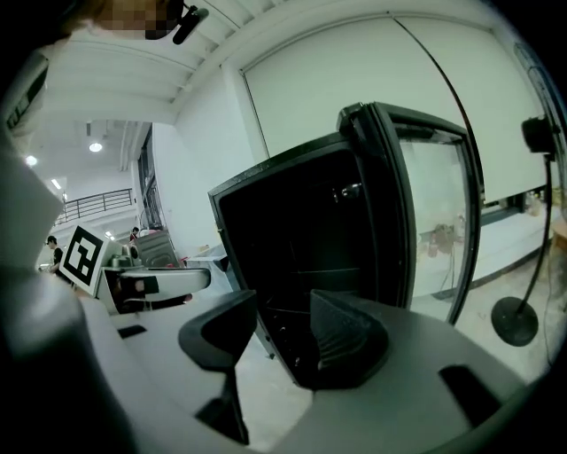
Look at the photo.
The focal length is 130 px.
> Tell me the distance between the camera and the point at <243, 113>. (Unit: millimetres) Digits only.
919
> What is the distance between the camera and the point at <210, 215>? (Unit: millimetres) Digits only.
1331
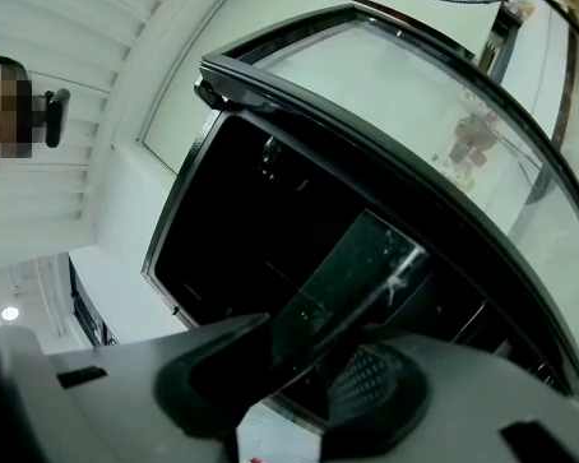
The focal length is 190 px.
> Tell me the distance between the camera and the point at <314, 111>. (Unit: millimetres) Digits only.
145
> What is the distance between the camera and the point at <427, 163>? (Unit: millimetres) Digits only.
129
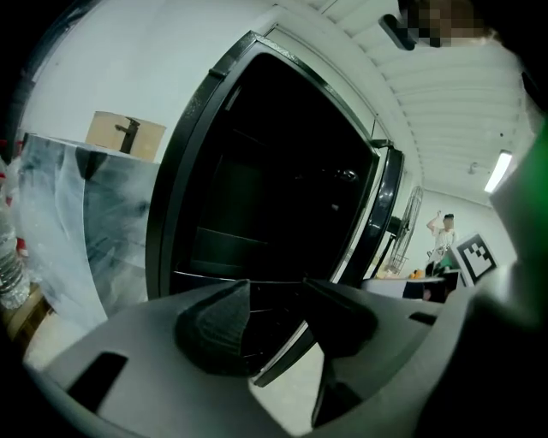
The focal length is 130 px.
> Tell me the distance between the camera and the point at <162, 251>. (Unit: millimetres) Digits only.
122
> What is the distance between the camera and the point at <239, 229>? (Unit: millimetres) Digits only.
461
